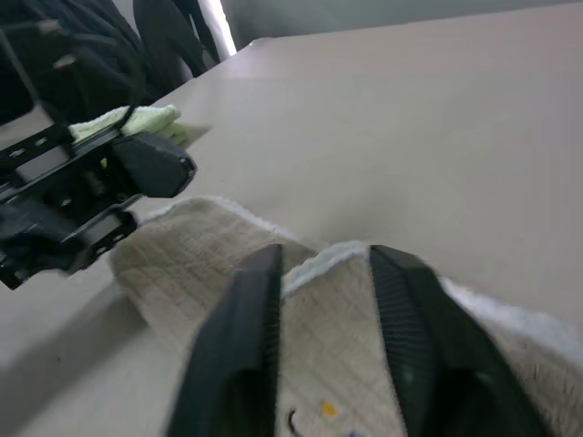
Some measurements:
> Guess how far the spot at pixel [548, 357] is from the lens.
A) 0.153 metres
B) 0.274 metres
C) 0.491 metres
A
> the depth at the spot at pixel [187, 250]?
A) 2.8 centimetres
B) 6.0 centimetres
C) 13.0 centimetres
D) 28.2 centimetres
D
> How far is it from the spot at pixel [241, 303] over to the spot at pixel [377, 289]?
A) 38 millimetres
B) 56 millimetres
A
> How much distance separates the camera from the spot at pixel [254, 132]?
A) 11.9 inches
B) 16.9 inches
B
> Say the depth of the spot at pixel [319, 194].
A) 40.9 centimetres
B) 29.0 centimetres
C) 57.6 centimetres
B
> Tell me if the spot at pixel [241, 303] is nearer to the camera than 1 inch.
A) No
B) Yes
A
